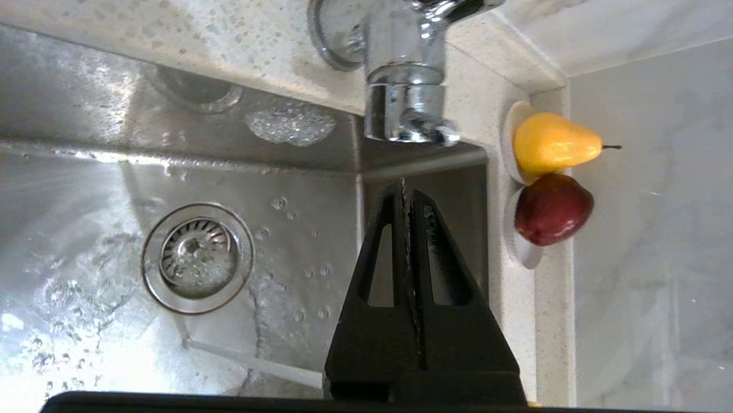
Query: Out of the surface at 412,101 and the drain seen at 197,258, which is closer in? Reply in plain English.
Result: Between the surface at 412,101 and the drain seen at 197,258, the one closer to the camera is the surface at 412,101.
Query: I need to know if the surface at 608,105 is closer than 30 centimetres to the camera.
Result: no
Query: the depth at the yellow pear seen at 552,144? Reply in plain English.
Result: The z-distance from the camera to the yellow pear seen at 552,144 is 45.1 centimetres.
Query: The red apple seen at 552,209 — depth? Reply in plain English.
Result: Along the camera's viewing axis, the red apple seen at 552,209 is 43.4 centimetres out.
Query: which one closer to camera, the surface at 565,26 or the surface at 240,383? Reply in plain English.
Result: The surface at 565,26 and the surface at 240,383 differ in depth, and the closer of them is the surface at 565,26.
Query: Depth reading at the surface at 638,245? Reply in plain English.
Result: Measured from the camera, the surface at 638,245 is 46.0 centimetres away.
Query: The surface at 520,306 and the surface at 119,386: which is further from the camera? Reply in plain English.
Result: When the surface at 520,306 and the surface at 119,386 are compared by camera distance, the farther is the surface at 520,306.
